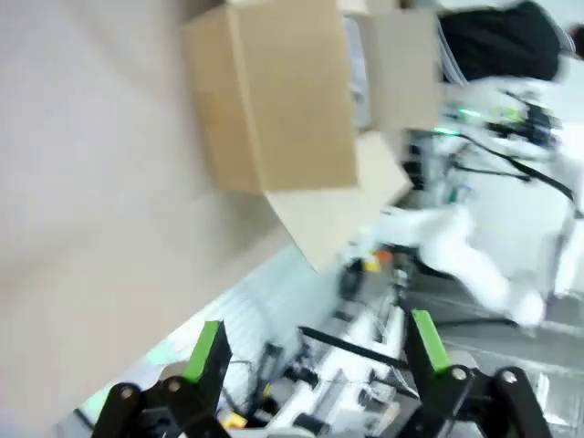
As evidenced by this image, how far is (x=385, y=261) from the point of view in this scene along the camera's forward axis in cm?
121.4

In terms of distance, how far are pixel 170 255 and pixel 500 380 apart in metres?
0.431

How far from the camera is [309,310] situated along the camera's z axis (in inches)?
40.02

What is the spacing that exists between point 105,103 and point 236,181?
0.201m

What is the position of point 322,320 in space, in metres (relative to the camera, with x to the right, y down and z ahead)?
(0.103, 0.329, 1.093)

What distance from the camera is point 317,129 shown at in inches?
15.53

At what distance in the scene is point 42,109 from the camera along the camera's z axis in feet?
0.886

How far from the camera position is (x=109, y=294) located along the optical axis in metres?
0.374

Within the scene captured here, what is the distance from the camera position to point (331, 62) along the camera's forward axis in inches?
14.48

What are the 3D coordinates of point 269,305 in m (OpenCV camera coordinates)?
(-0.060, 0.214, 0.855)

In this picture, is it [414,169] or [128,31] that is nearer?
[128,31]

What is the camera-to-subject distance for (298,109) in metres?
0.384

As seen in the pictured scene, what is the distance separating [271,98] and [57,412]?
1.638 feet

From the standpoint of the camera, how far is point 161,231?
0.425 metres

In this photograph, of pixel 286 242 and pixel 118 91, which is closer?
pixel 118 91

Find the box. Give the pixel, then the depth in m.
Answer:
(275, 101), 0.374 m

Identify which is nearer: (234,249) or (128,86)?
(128,86)

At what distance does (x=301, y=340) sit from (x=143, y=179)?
776 millimetres
